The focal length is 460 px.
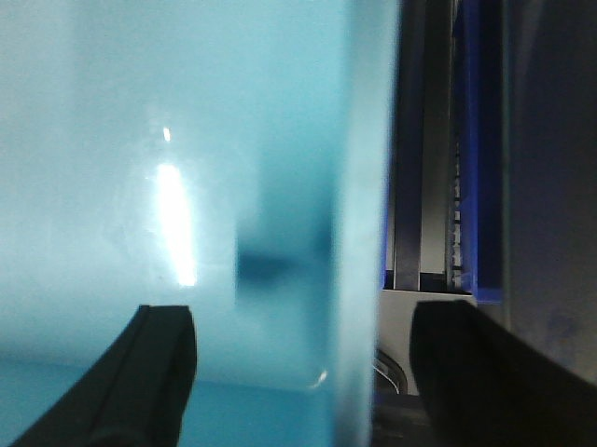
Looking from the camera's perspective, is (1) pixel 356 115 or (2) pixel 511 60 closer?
(1) pixel 356 115

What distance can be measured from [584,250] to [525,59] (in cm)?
7.8

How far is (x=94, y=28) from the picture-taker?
0.186 meters

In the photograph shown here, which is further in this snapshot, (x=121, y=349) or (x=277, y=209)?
(x=277, y=209)

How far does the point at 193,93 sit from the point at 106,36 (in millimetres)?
42

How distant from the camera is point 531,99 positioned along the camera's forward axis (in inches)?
7.18

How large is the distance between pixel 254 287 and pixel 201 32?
4.10 inches

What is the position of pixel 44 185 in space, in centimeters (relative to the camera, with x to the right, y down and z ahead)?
(-10.6, -1.0, 19.5)

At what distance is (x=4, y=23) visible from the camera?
19.0cm

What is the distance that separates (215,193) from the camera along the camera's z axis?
187 mm

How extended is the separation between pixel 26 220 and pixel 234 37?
0.116 metres

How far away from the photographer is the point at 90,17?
18.7 cm

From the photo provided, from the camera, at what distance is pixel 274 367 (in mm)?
193

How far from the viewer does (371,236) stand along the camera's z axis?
0.321ft

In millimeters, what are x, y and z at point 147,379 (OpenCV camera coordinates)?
(-26, 30, 82)

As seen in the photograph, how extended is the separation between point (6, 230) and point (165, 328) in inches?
5.42

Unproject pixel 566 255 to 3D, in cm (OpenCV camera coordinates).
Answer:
(10.5, 1.9, 18.2)

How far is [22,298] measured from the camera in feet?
0.651

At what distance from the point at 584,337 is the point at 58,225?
214 mm

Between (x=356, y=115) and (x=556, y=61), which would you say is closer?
(x=356, y=115)

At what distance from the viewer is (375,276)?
0.100 m
